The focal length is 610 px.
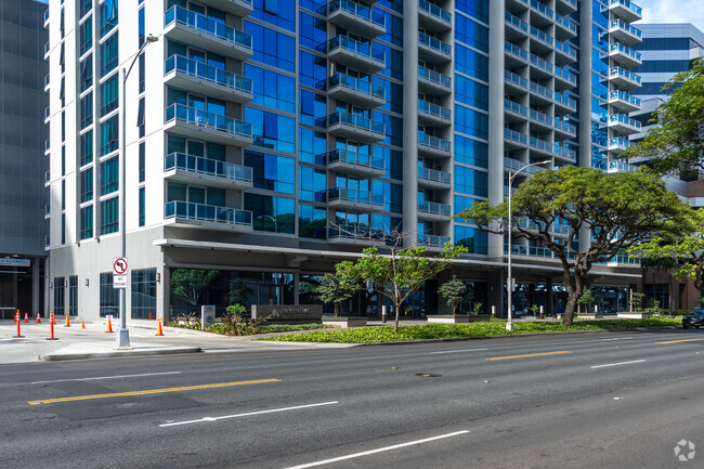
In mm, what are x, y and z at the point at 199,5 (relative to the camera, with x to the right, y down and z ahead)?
(-9143, -13730, 36531)

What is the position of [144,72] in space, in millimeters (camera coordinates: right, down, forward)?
(-12611, -9878, 36969)

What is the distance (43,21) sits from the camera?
5425 cm

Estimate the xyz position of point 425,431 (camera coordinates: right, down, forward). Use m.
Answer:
(1.01, 2.72, 8.38)

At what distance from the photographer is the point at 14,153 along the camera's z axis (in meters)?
51.8

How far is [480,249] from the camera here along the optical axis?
5481cm

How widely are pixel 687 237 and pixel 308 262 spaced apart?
27.5m

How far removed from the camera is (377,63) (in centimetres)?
4534

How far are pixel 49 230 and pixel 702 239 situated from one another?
51.6 metres

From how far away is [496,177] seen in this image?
55406mm

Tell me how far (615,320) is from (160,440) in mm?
42475

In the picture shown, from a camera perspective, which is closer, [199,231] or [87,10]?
[199,231]

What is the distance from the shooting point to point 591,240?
233 feet

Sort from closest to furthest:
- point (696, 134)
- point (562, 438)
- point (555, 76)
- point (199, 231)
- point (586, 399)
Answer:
1. point (562, 438)
2. point (586, 399)
3. point (696, 134)
4. point (199, 231)
5. point (555, 76)

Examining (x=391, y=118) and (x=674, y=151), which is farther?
(x=391, y=118)

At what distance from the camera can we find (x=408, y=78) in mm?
49312

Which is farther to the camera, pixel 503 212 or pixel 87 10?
pixel 87 10

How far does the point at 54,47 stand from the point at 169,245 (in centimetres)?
2784

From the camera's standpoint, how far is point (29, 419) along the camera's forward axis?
29.5 ft

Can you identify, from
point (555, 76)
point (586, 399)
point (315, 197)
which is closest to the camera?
point (586, 399)

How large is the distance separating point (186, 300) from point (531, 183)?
21.2 m

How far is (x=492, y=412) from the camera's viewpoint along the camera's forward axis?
32.2 feet

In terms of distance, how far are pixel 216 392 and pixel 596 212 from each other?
29.1 meters
